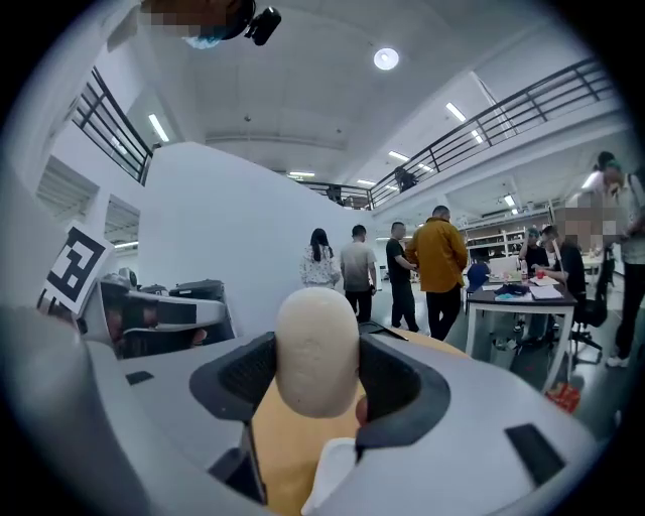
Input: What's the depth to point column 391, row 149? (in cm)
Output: 424.1
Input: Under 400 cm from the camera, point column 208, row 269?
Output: yes
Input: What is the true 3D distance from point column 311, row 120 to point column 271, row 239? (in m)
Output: 4.127
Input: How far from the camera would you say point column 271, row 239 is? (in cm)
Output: 207.1
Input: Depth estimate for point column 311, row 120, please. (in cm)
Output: 357.8
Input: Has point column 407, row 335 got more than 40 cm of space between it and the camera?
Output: yes
